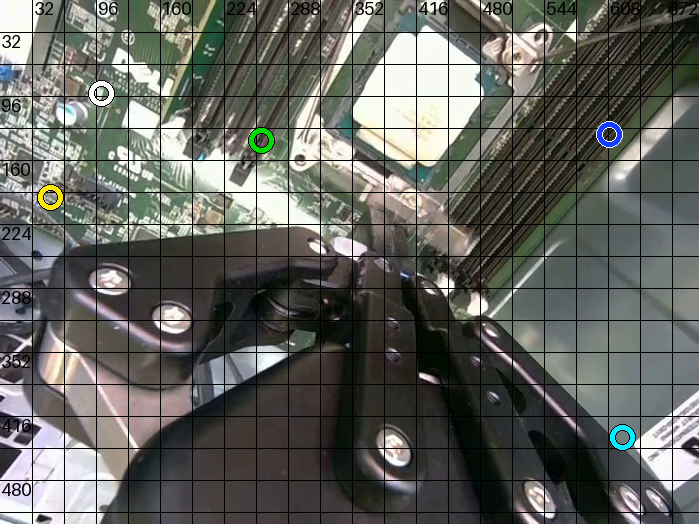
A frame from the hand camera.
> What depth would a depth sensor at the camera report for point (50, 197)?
200 millimeters.
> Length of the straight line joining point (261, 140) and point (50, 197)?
105 millimeters.
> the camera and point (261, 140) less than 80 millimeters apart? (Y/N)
N.
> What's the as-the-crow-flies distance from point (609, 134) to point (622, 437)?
126 millimeters.
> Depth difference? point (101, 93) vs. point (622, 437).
47 millimeters.
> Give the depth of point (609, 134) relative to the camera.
188 millimeters.
